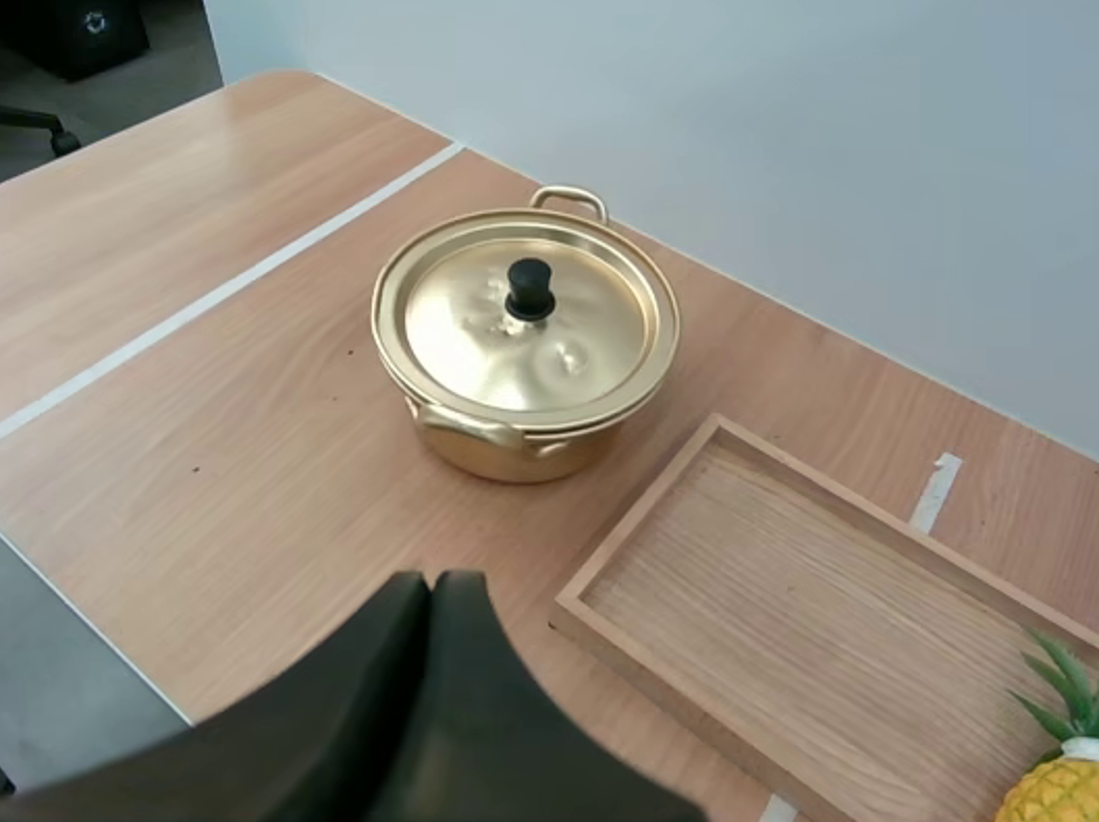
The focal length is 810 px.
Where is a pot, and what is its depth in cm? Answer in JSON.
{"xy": [526, 345], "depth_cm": 42.8}
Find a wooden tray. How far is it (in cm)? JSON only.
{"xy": [836, 621], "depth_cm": 40.8}
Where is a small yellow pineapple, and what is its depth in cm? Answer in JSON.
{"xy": [1081, 820], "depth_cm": 29.9}
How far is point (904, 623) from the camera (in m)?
0.41
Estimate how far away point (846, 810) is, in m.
0.33
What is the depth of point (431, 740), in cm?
6.8
